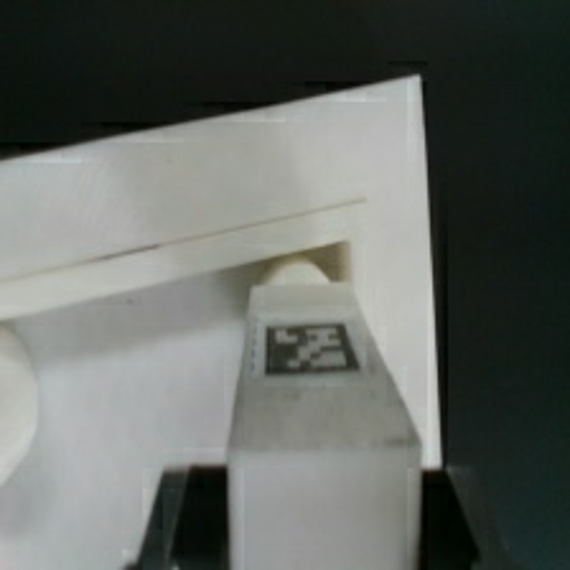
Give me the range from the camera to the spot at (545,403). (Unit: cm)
17.3 cm
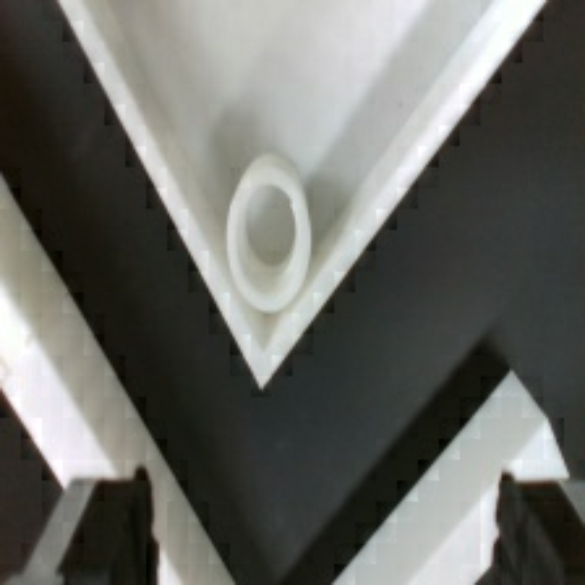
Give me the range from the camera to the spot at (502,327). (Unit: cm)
20.6 cm
